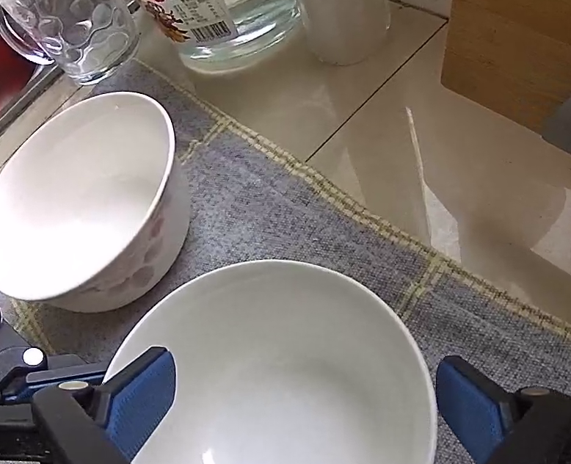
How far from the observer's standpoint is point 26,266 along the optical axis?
0.24 metres

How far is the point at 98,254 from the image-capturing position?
26.4 centimetres

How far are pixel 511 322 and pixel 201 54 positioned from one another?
9.20 inches

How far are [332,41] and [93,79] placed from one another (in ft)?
0.59

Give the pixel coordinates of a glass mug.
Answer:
(69, 11)

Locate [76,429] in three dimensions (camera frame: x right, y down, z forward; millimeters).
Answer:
(-33, 31, 77)

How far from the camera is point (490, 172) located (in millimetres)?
231

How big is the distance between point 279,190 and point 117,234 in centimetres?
8.6

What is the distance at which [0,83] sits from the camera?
1.469 ft

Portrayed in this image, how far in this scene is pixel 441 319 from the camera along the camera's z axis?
0.20 meters

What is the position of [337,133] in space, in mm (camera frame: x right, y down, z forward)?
(26, -50, 270)

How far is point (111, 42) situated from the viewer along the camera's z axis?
351 mm

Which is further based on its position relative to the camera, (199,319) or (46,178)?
(46,178)

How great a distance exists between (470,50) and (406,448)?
0.13 m

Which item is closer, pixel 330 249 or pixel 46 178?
pixel 330 249

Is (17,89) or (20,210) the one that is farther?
(17,89)

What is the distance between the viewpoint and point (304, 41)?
0.32m

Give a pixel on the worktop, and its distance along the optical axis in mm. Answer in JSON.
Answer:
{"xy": [456, 142], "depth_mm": 245}

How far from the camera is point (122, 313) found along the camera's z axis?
24.4 cm
